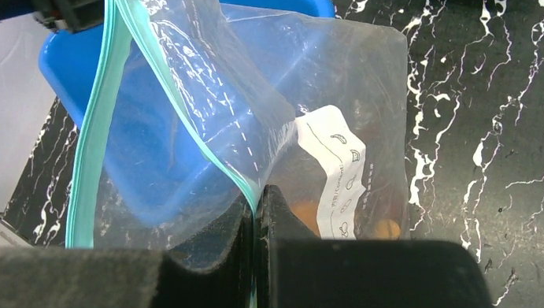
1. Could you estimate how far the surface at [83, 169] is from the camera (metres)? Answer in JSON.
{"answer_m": 0.150}
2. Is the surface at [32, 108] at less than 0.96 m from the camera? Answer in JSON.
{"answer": true}
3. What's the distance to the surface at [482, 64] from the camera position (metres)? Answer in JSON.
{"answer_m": 0.381}
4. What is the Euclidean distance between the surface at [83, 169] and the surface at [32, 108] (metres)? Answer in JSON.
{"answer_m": 0.706}
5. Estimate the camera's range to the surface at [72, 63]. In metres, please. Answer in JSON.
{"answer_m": 0.561}
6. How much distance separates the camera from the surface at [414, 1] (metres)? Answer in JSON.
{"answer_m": 0.433}
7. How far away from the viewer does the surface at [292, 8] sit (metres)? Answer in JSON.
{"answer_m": 0.388}
